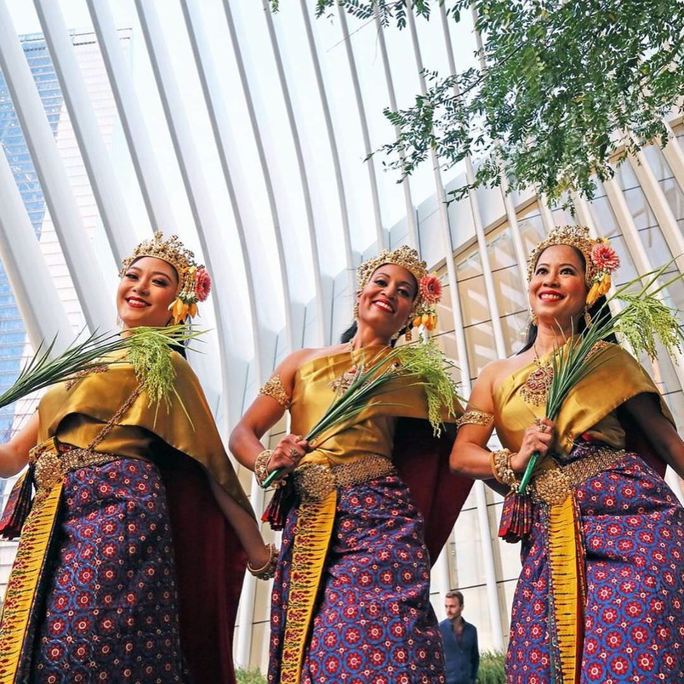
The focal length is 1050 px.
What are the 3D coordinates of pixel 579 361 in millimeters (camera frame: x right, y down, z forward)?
(819, 67, 3619)

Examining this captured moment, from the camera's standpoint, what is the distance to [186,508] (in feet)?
12.2

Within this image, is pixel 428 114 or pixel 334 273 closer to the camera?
pixel 428 114

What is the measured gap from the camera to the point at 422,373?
382 centimetres

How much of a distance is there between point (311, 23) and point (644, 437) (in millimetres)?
8699

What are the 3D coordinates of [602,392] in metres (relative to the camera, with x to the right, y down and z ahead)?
(0.91, 0.18, 3.65)

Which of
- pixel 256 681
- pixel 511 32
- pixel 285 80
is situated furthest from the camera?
pixel 285 80

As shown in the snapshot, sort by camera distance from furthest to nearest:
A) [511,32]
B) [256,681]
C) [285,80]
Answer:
[285,80] > [256,681] > [511,32]

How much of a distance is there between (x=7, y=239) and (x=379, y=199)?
5.30 metres

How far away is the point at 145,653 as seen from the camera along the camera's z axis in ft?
10.4

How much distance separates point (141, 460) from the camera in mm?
3490

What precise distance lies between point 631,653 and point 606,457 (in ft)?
2.38

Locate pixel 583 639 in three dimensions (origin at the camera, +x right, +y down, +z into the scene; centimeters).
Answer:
(73, 90, 315)

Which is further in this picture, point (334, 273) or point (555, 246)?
point (334, 273)

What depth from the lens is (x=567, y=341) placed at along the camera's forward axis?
150 inches

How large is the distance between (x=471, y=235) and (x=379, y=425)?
31.6ft

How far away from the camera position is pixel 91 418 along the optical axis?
3494 millimetres

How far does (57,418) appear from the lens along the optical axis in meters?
3.48

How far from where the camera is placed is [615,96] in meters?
5.30

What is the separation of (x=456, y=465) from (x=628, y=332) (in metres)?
0.76

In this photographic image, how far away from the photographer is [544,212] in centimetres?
1284

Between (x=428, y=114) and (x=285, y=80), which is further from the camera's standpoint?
(x=285, y=80)

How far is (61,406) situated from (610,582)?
1.86 m
